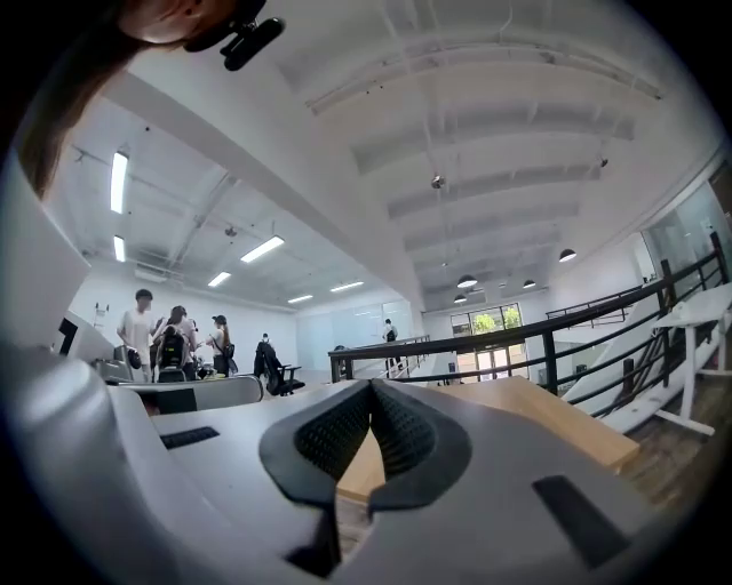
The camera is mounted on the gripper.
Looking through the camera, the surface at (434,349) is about 108.3 centimeters away.
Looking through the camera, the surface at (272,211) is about 314.2 centimeters away.
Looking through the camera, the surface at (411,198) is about 343.9 centimeters away.
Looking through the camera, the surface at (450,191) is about 322.6 centimeters away.
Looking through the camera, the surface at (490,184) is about 296.1 centimeters away.
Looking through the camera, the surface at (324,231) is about 171.5 centimeters away.
